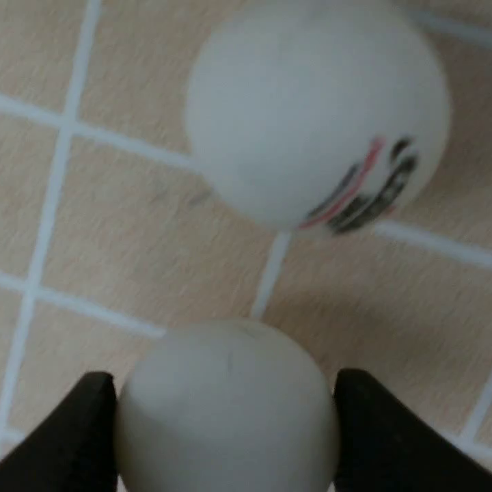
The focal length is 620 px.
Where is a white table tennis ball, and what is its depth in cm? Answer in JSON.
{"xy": [318, 115], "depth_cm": 8.0}
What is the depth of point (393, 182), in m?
0.085
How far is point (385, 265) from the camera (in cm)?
12.1
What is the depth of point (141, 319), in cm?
13.2
